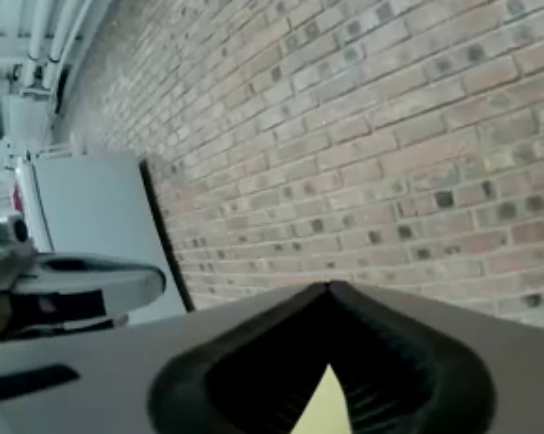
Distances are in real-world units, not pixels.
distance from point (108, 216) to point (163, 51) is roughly 80.8 cm
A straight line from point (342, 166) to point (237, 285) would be 75.9 cm long.
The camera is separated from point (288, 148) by 84.6 cm.
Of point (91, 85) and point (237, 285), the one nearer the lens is point (237, 285).
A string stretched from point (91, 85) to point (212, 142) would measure 166.6 cm.
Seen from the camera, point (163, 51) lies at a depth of 116.0 cm.
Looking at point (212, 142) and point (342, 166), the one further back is point (212, 142).
